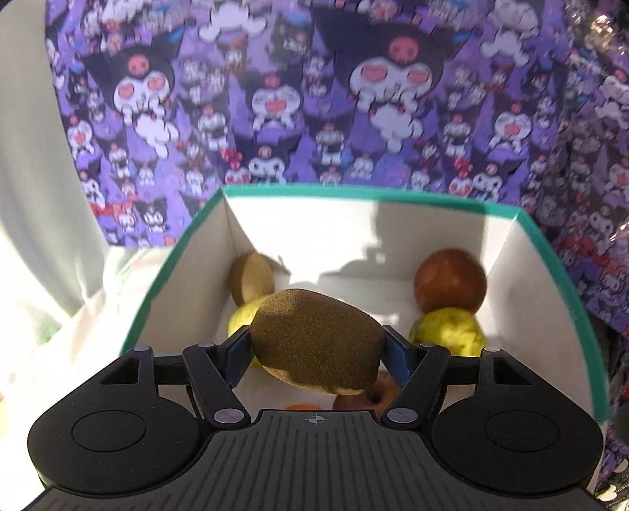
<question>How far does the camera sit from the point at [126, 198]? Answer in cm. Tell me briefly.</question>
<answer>The point at [126, 198] has a depth from the camera of 26.4 cm.</answer>
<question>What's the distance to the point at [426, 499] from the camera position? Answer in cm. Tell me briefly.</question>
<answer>The z-distance from the camera to the point at [426, 499] is 3.5 cm.</answer>
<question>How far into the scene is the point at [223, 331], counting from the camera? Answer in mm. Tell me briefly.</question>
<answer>The point at [223, 331] has a depth from the camera of 268 mm.</answer>
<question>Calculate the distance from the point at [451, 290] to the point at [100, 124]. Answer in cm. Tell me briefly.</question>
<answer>The real-world distance between the point at [451, 290] and the point at [100, 124] is approximately 35.8 cm.</answer>
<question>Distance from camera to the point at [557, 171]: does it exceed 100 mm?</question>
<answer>Yes</answer>
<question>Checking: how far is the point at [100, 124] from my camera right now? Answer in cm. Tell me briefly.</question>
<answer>Along the camera's viewing axis, the point at [100, 124] is 20.3 cm out.</answer>
